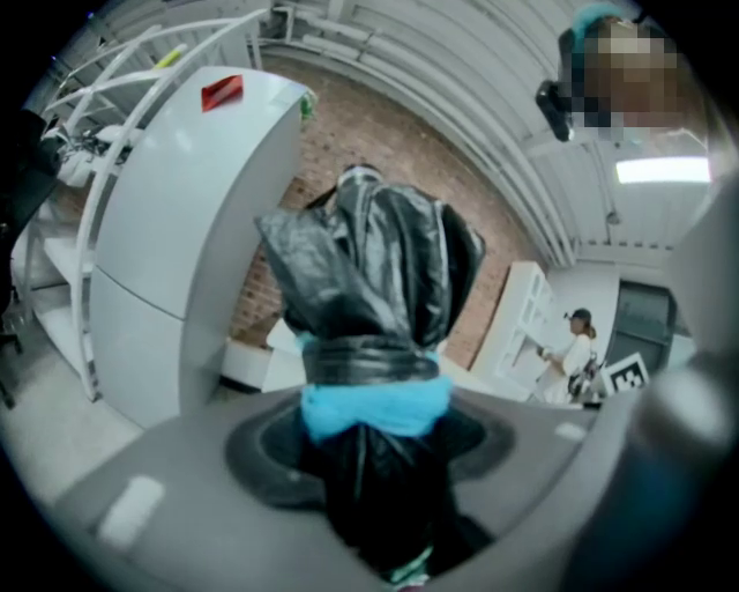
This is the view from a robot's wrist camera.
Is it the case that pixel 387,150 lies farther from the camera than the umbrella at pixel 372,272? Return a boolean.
true
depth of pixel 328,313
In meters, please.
0.083 m
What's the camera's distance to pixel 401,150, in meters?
1.050 m
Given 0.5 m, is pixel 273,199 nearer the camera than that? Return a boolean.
false
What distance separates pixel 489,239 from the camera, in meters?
1.438 m
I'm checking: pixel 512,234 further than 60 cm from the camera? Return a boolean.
true
